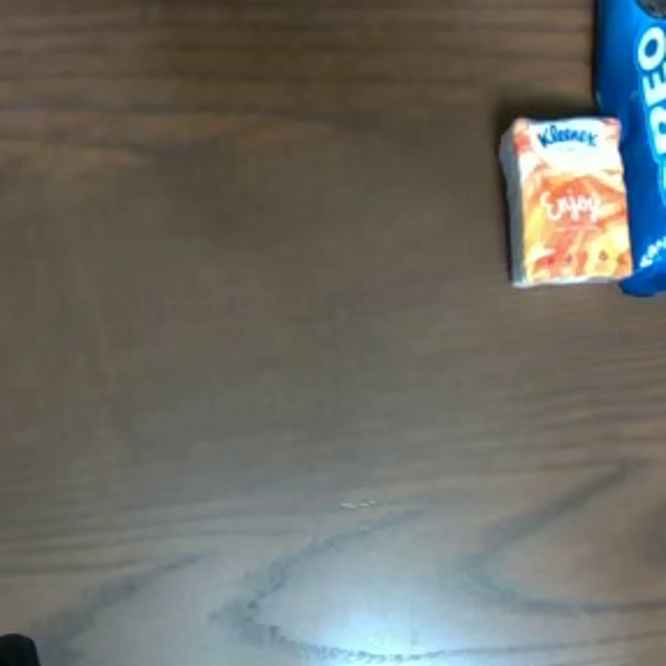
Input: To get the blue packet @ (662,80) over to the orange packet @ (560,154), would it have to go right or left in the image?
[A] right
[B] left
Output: [B]
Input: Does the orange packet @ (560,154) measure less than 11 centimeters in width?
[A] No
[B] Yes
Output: [B]
